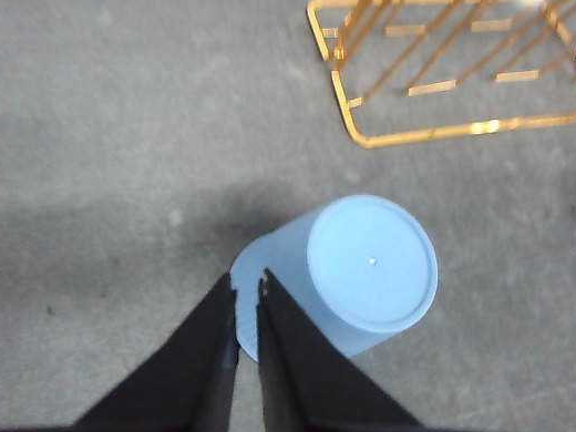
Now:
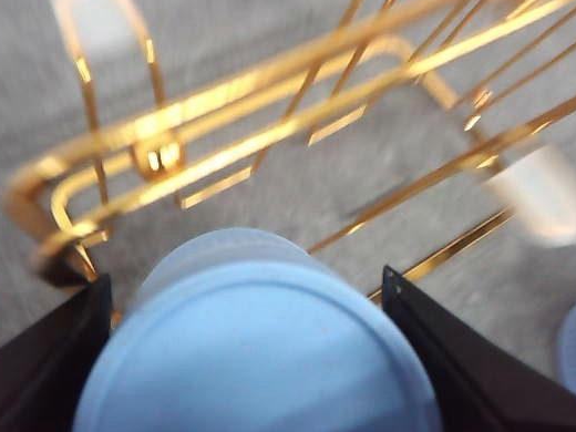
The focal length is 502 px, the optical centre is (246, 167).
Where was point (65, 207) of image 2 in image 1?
[313, 10]
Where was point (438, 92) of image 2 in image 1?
[559, 31]
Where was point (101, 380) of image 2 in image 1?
moved
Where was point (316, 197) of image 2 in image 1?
[465, 59]
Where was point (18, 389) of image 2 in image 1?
on the gripper
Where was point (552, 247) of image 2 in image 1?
out of view
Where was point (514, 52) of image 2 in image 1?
out of view
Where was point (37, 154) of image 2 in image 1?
out of view
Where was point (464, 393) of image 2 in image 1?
on the gripper
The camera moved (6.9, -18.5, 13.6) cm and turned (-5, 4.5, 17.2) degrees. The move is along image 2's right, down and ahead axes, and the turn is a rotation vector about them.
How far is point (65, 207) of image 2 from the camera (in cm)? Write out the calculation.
Match in image 1: (313, 10)
Lens distortion: small
With the camera's turn undone = (313, 10) rotated by (5, -4.5, -17.2) degrees = (218, -46)
Shift in y = -46 - 207 = -253 px
Pixels from centre = -46 - 167 = -213 px
Depth = (focal length * move down - pixels from centre * move ahead) / shift = (502 * (-18.5) - (-213) * 13.6) / (-253) = (-9287 - (-2896.8)) / (-253) = -6390.2 / (-253) = 25.3 cm
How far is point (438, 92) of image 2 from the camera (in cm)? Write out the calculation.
Match in image 1: (559, 31)
Lens distortion: small
With the camera's turn undone = (559, 31) rotated by (5, -4.5, -17.2) degrees = (458, -91)
Shift in y = -91 - 92 = -183 px
Pixels from centre = -91 - 167 = -258 px
Depth = (focal length * move down - pixels from centre * move ahead) / shift = (502 * (-18.5) - (-258) * 13.6) / (-183) = (-9287 - (-3508.8)) / (-183) = -5778.2 / (-183) = 31.6 cm
